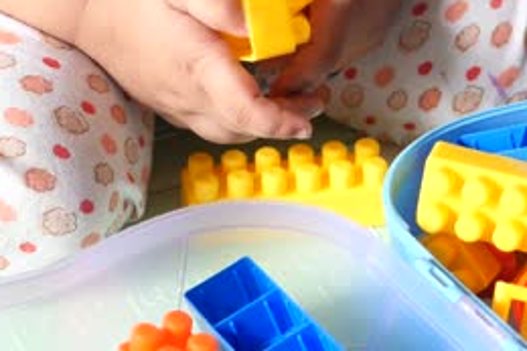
The spot at (315, 181) is how far from the yellow block with studs near (294, 177), in mm? Digits only.
10

Find the distance between the yellow block with studs near (294, 177) and the camera. In mm, please. Digits only.
895

I want to know how far the spot at (43, 43) is from the camera. In mm, please. Digits only.
870

how about the spot at (323, 240), is it farther than 1900 mm from the camera
(yes/no)
no

Kindly provide the distance between the spot at (43, 43) and the spot at (323, 240). In mm, please. Digits only.
154

quick q: the spot at (315, 181) under 440 mm from the cam? (yes/no)
no

So how far away from us is the spot at (465, 27) in this picture, in mm? Digits only.
943

